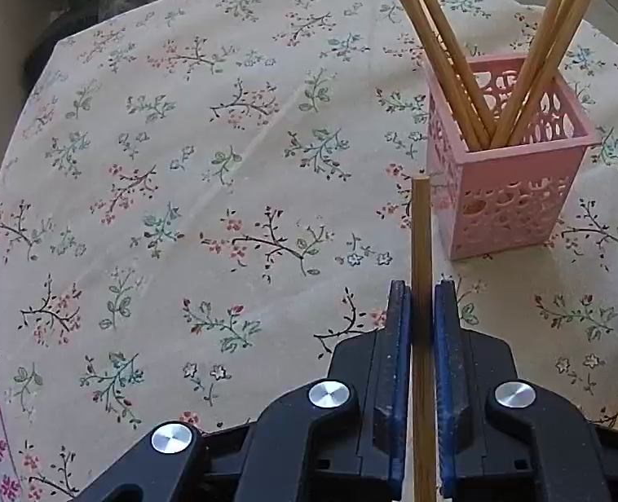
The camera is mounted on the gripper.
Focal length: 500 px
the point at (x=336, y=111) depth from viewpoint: 373 millimetres
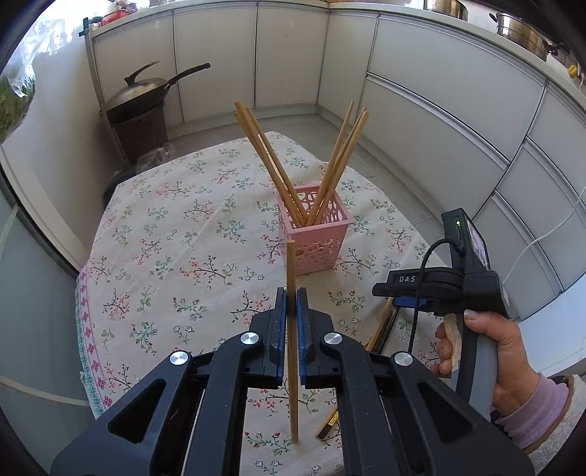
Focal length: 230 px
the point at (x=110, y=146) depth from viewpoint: 727 millimetres
